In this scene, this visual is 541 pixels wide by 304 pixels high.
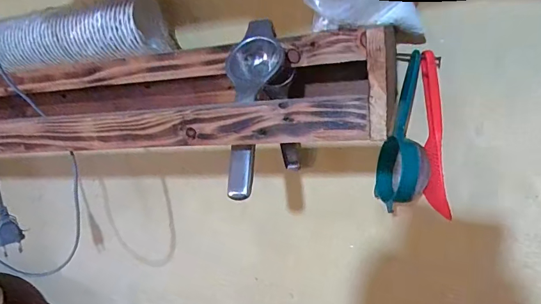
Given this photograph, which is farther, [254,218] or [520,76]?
[254,218]

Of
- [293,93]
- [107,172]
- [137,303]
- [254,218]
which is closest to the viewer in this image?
[293,93]

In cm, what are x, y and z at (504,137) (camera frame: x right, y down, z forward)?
(28.1, -1.7, 46.8)

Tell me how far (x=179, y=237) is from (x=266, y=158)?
237 mm

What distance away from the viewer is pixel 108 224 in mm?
741

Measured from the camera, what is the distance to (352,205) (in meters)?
0.57

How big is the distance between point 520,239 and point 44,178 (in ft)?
2.50

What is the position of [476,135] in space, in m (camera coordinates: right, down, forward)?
(0.251, -0.020, 0.475)

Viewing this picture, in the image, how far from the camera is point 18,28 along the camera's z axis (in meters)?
0.56

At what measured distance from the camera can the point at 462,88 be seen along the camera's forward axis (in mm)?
463

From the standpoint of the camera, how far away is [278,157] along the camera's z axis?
0.57 m

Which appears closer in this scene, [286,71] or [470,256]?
[286,71]

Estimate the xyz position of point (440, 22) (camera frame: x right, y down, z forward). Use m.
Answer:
(0.194, -0.148, 0.444)

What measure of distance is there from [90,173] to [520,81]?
66.0 centimetres

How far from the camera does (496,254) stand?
20.42 inches

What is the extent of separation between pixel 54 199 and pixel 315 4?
61.9 centimetres

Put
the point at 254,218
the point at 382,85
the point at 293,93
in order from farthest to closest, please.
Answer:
1. the point at 254,218
2. the point at 293,93
3. the point at 382,85

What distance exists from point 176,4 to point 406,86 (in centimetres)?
32.9

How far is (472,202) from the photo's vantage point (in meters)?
0.50

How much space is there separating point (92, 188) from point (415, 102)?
56.4cm

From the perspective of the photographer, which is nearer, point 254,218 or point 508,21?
point 508,21

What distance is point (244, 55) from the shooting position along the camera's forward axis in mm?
428

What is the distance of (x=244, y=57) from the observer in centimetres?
42.9
